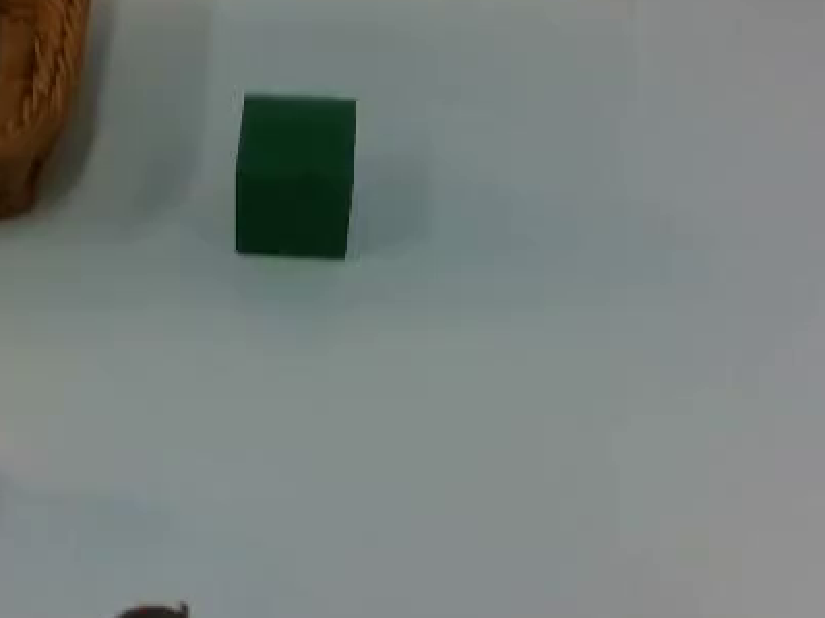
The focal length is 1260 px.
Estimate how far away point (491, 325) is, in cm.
51.7
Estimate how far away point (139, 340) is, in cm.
51.5
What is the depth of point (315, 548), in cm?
44.9
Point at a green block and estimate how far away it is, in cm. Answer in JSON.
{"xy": [294, 151], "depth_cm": 51.5}
